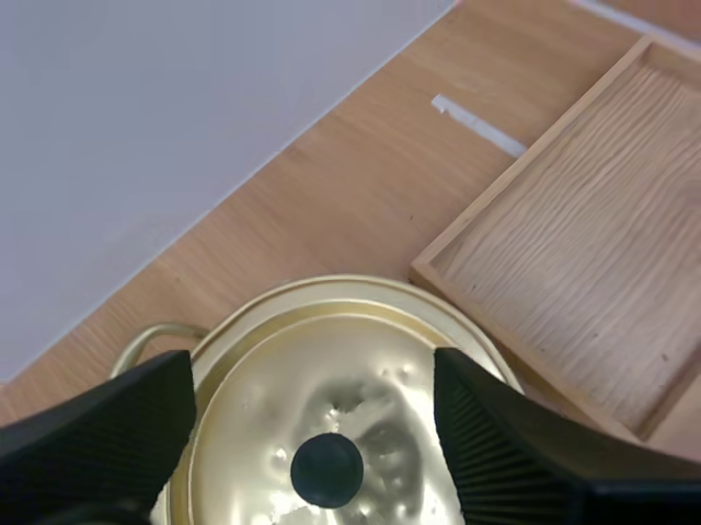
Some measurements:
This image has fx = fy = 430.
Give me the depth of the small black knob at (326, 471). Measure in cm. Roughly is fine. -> 15cm
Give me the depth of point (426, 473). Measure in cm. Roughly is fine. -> 17cm
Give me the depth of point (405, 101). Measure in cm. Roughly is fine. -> 35cm
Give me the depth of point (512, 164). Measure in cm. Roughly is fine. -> 31cm
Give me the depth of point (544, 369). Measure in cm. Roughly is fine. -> 23cm
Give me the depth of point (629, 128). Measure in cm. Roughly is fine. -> 30cm
